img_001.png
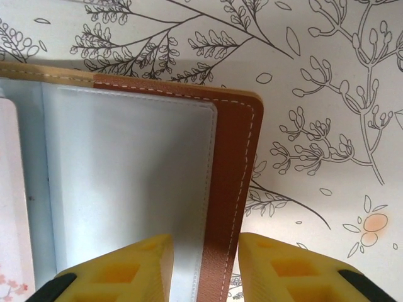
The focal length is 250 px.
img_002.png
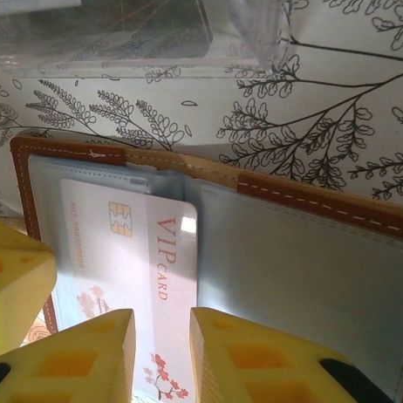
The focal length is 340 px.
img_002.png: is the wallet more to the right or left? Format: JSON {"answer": "right"}
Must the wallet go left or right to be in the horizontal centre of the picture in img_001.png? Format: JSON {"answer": "right"}
